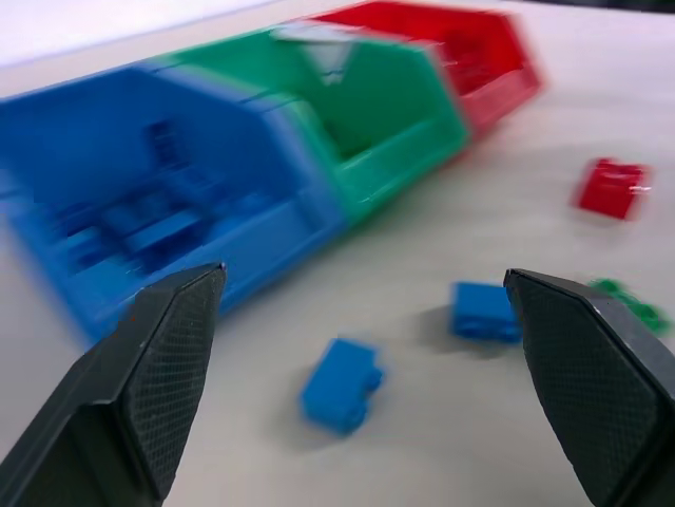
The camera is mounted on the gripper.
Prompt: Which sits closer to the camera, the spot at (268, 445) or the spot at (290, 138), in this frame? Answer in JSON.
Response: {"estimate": "spot at (268, 445)"}

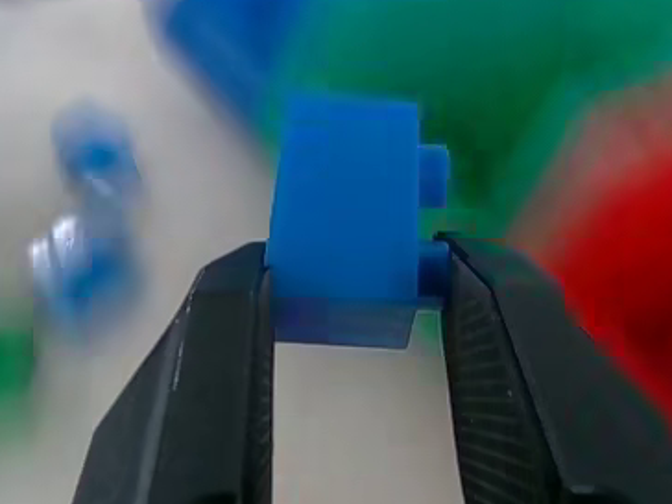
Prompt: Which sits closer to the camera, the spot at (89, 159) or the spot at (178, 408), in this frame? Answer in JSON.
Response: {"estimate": "spot at (178, 408)"}

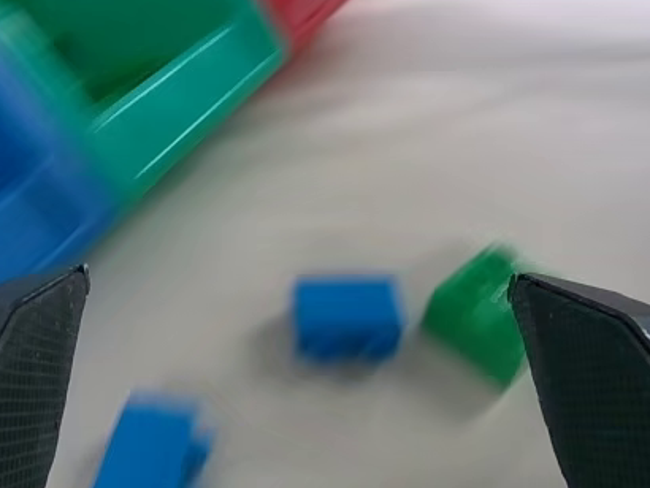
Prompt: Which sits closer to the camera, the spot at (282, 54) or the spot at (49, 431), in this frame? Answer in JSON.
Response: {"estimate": "spot at (49, 431)"}

